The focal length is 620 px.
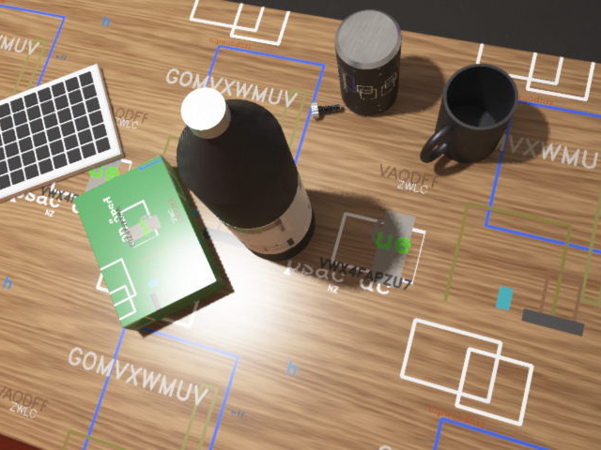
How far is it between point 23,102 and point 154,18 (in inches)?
7.84

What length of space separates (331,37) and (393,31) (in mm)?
158

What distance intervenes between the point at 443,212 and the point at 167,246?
0.30 m

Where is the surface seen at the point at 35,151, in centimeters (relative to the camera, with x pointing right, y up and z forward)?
(-32.8, 9.1, 75.1)

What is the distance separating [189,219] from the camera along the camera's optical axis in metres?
0.68

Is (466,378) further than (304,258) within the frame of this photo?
No

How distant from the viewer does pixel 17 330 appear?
0.71m

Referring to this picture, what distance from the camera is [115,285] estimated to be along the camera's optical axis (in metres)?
0.67

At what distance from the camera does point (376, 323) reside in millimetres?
666

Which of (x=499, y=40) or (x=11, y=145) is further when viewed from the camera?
(x=499, y=40)

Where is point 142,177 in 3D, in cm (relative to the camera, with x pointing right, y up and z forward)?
(-17.9, 5.4, 69.3)

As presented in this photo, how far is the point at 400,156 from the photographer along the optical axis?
2.323 feet

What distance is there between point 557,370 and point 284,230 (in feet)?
1.02

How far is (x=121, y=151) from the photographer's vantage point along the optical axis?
2.448 feet

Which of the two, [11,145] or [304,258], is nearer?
[304,258]

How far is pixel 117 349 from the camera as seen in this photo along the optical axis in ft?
2.27

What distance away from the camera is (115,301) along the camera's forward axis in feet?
2.17

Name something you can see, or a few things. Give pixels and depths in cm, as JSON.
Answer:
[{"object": "can", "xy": [368, 61], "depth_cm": 60.8}, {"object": "mug", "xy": [474, 107], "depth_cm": 70.7}, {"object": "bolt", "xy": [318, 110], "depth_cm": 72.1}]
